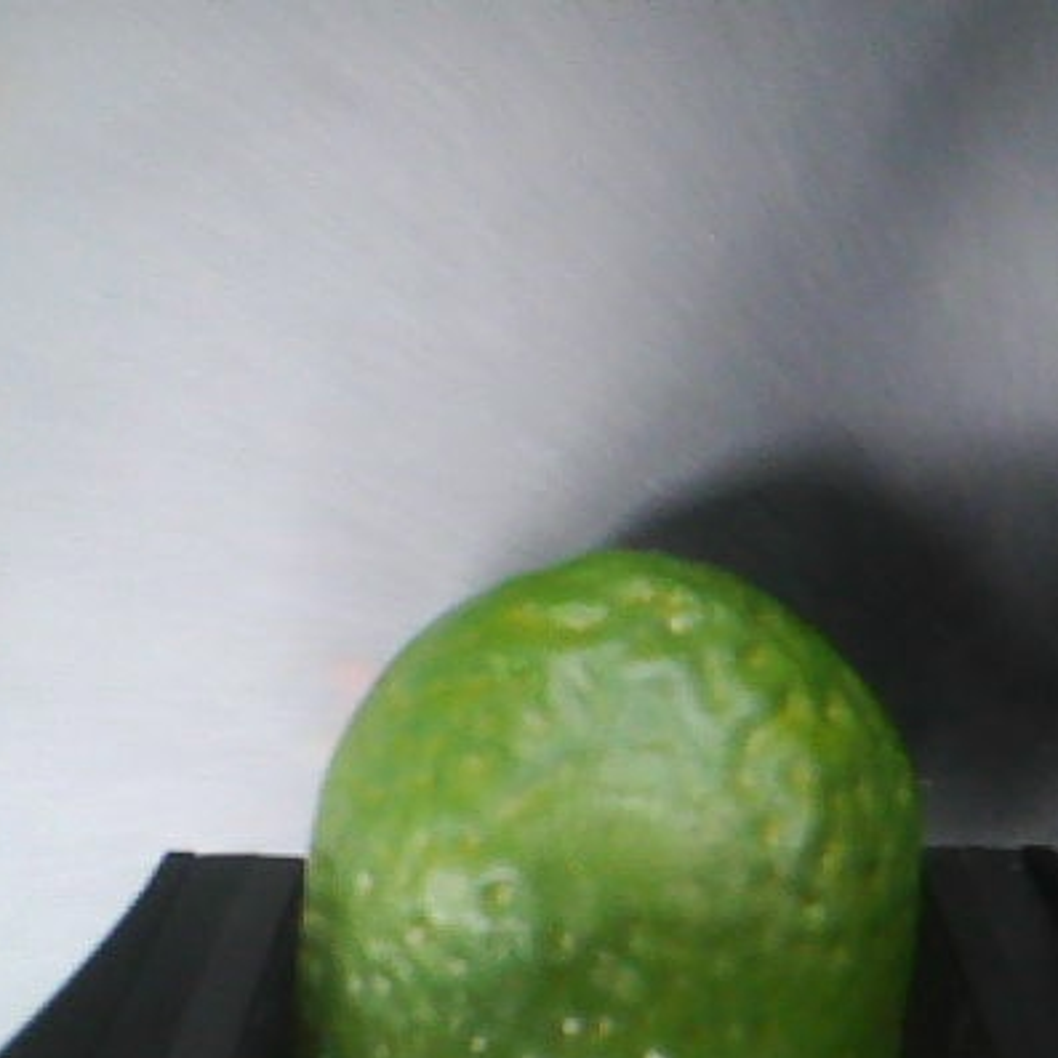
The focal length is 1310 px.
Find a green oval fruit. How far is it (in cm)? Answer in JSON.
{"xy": [611, 894], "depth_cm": 9.4}
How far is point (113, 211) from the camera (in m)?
0.134
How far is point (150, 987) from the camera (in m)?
0.094
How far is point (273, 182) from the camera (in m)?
0.131
